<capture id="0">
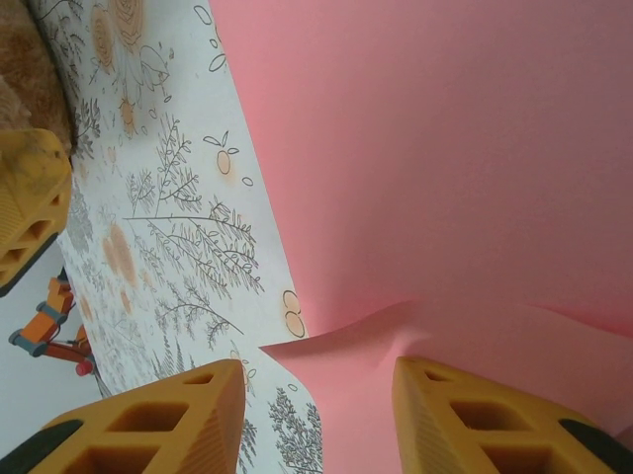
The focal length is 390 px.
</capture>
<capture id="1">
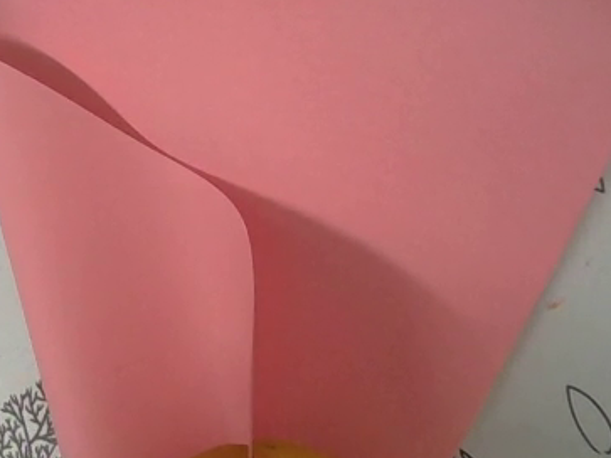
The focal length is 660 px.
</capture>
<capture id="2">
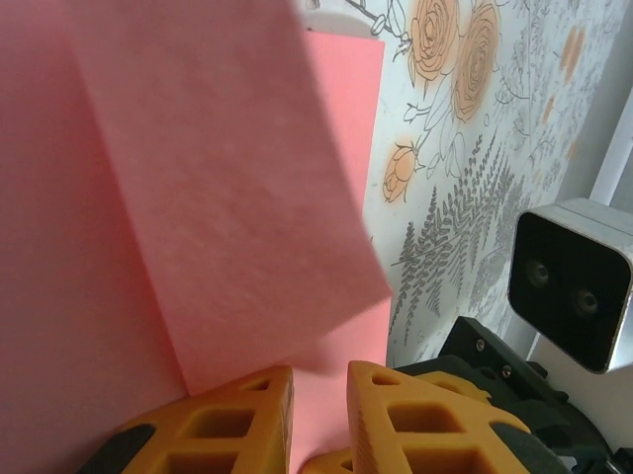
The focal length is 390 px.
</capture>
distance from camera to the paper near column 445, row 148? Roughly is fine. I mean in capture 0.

7cm

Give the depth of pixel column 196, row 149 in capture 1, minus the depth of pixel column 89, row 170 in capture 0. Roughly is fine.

-18cm

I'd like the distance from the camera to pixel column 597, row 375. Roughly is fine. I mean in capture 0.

6cm

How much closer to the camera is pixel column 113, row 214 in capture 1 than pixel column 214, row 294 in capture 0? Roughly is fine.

7cm

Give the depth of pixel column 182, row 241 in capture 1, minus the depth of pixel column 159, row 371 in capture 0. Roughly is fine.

-19cm

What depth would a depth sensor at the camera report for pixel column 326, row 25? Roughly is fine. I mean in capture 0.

8cm

